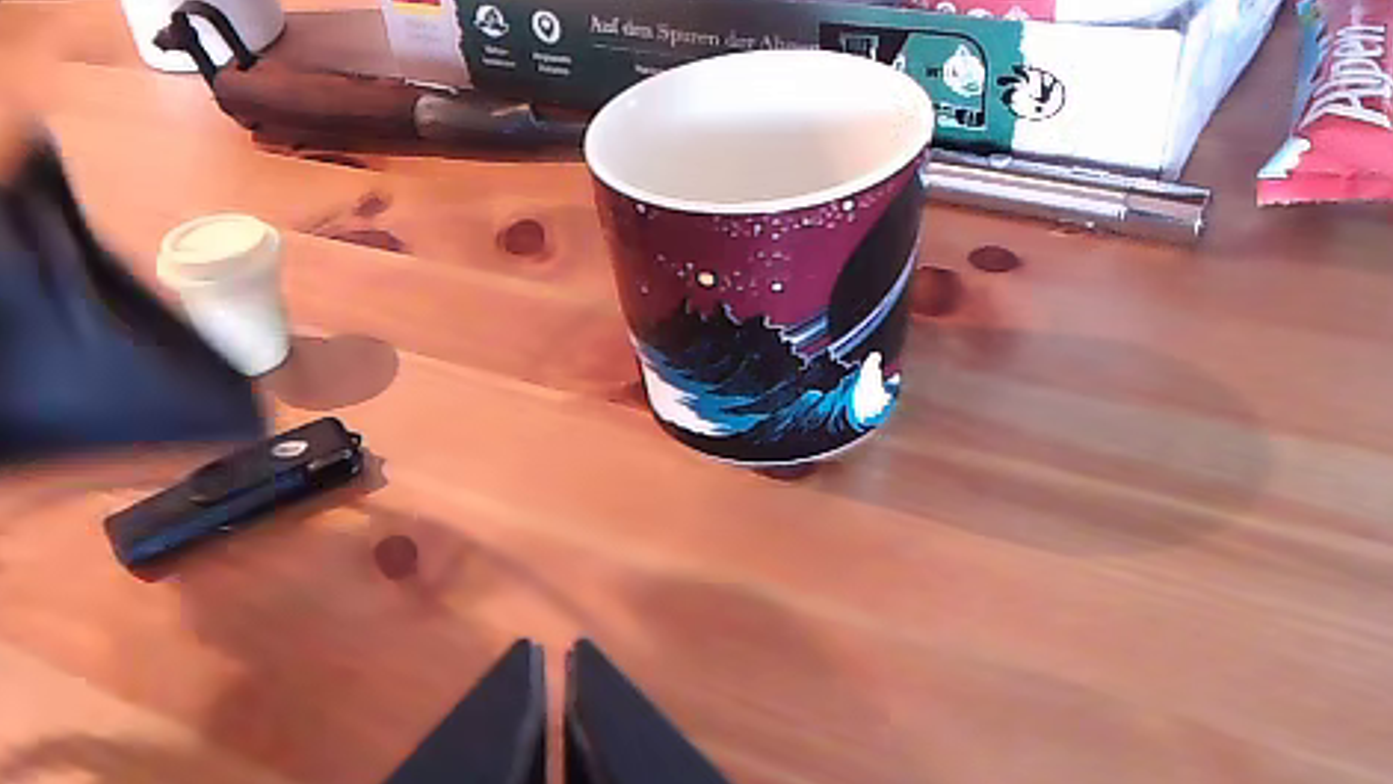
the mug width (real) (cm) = 7.5
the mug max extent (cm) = 11.0
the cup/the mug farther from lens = cup
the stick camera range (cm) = 36.4
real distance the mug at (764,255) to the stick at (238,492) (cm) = 15.5
